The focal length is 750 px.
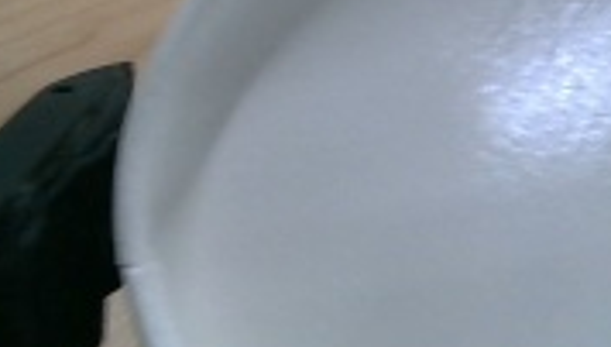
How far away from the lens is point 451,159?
81 mm

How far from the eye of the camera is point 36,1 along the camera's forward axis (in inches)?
10.35

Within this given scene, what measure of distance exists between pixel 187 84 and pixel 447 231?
1.25 inches

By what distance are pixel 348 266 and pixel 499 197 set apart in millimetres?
18

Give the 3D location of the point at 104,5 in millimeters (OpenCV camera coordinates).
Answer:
(-73, -61, 270)

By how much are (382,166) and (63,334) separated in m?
0.037

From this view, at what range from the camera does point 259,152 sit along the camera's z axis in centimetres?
8.2

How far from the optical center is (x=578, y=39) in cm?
8.1

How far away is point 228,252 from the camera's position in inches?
3.17

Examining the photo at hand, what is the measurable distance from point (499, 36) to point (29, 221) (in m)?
0.052

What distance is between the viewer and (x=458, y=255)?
0.259ft

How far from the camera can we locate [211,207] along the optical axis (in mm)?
81

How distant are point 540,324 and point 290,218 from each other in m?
0.028

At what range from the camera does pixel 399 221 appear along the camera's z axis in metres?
0.080

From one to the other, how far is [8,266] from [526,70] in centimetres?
5.6

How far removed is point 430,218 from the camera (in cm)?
8.0

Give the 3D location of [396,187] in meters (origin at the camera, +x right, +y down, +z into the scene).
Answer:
(0.010, 0.001, 0.081)

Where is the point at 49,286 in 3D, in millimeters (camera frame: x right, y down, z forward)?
(-24, 11, 75)
